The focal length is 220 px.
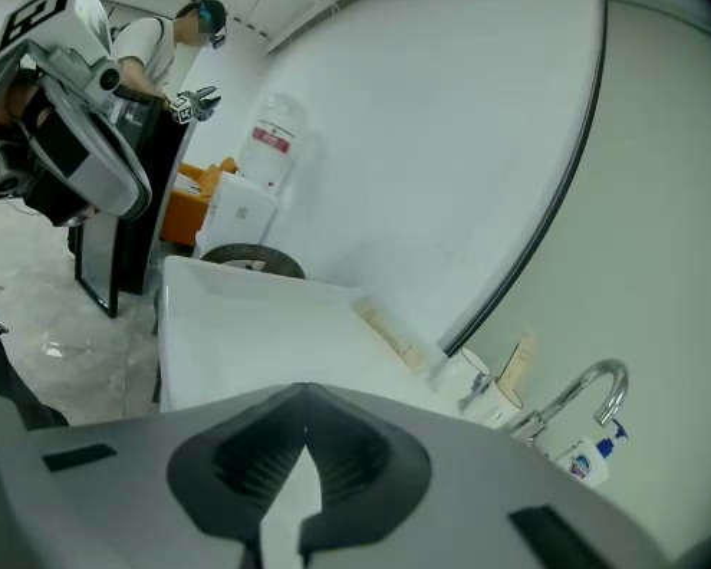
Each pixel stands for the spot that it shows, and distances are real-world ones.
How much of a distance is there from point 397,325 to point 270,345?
1.047ft

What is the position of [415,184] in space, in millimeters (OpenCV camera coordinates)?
(181, -283, 594)

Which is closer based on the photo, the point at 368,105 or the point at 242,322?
the point at 242,322

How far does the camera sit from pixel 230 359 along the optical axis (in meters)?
0.209

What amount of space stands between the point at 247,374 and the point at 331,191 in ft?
2.571

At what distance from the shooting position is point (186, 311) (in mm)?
207

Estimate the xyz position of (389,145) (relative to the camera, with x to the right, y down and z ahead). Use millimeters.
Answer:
(132, -466, 666)

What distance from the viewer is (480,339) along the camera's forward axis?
0.565m

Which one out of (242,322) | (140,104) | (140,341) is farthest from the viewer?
(140,341)

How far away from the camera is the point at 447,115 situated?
1.760ft

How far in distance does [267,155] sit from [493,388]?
1.183 m

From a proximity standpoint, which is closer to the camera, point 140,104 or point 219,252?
point 140,104

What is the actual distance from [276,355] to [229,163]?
7.896 feet

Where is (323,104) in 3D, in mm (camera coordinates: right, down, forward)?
(-136, -1007, 984)

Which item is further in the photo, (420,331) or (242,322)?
(420,331)

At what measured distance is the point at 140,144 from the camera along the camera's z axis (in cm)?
44.0

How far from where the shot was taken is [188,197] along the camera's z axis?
1.104m

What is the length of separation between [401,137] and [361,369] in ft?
2.304

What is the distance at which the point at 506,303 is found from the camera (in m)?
0.537

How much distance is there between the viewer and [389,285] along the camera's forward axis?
2.003ft

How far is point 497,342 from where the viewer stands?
0.535m

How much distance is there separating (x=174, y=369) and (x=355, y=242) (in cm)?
62.9

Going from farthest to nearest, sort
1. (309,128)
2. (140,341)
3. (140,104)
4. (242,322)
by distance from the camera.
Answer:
(309,128) → (140,341) → (140,104) → (242,322)
